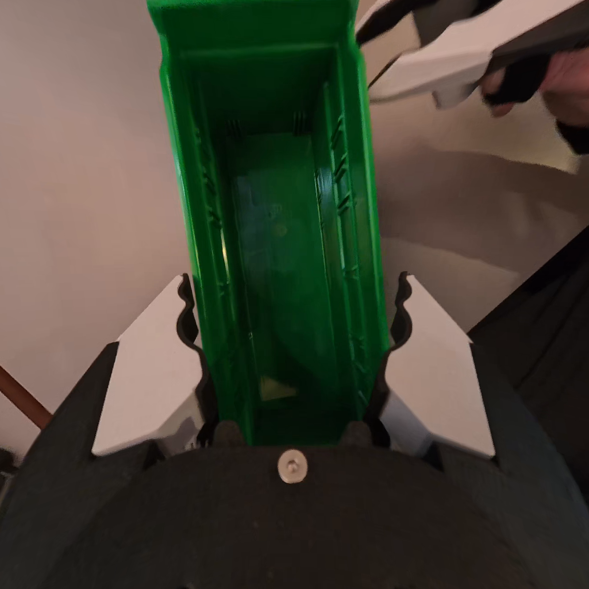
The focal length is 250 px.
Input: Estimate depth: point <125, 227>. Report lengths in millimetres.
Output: Approximately 250 mm
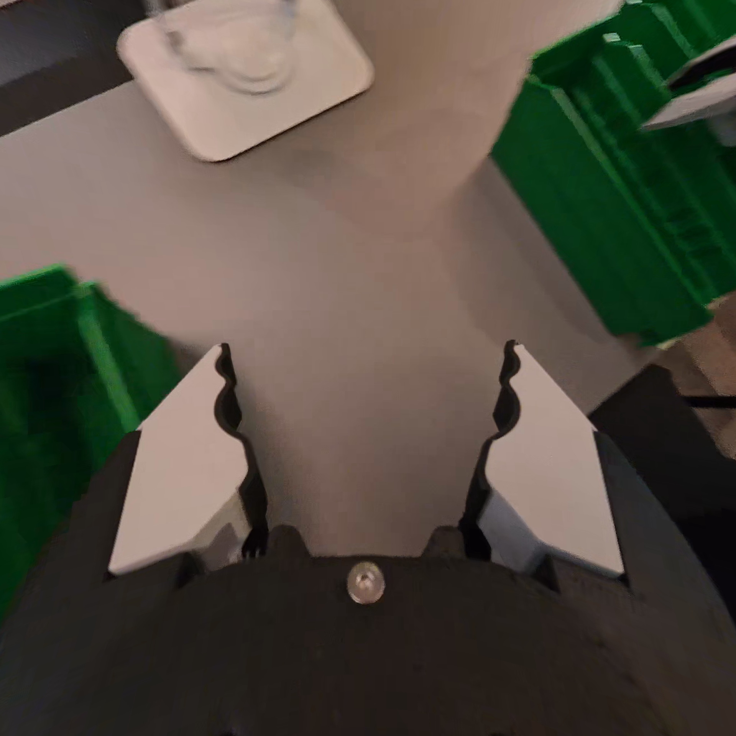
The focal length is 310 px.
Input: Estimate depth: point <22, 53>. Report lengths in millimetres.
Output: Approximately 307 mm
